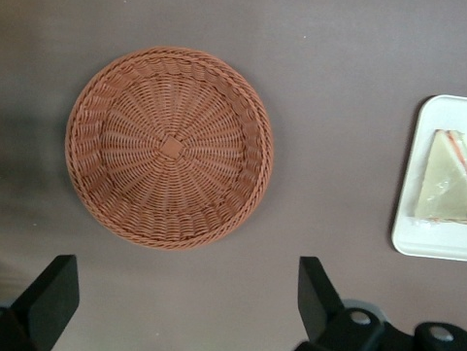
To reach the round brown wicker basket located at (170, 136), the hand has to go left.
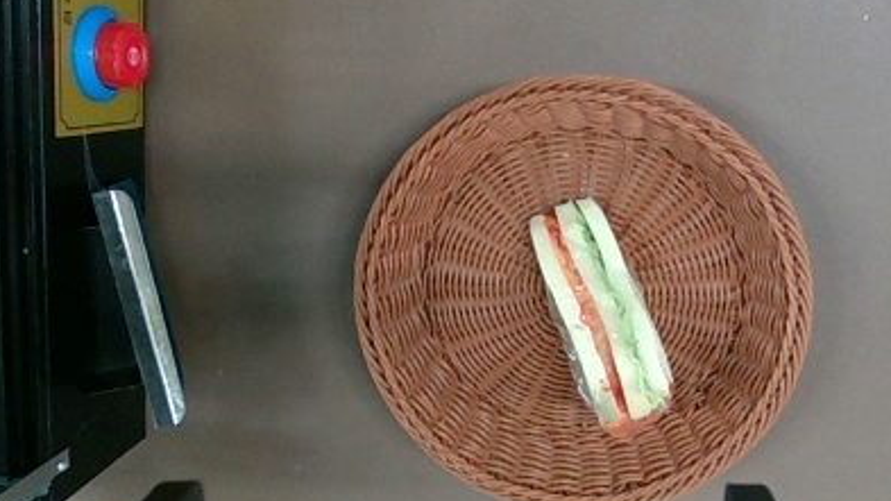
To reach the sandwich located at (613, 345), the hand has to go right.
